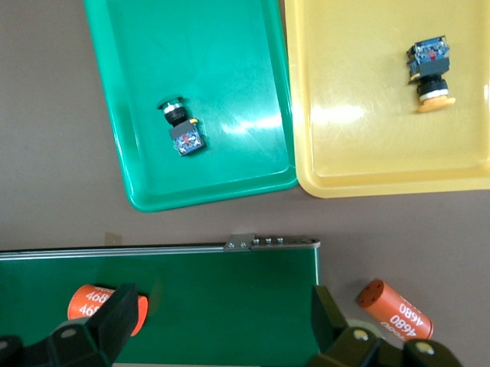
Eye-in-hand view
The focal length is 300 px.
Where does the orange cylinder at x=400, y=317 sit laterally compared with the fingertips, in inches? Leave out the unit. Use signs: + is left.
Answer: -8.1
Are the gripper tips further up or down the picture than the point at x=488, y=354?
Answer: up
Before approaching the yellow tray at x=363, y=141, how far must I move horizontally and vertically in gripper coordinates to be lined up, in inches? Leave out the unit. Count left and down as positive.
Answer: (-6.5, -3.5)
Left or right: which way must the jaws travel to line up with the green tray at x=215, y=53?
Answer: left
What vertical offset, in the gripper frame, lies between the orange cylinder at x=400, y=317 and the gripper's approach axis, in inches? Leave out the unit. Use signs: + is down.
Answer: 5.1
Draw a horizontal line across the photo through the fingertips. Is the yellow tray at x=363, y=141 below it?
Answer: no
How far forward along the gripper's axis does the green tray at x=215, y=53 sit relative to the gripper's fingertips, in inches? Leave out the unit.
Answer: 10.4
